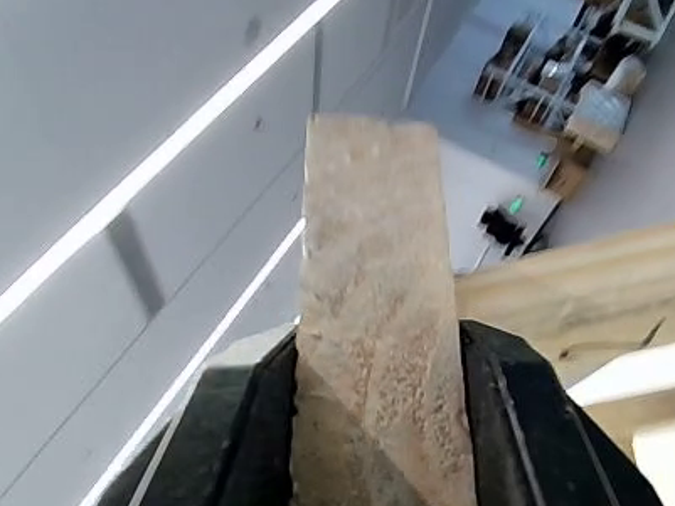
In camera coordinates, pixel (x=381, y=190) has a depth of 11.5 cm.
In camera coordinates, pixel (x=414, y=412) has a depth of 8.2 cm.
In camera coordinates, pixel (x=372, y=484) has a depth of 7.4 cm.
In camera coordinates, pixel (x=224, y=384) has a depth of 7.2 cm.
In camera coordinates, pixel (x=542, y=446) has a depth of 5.7 cm.
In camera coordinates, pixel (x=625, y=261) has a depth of 12.8 cm.
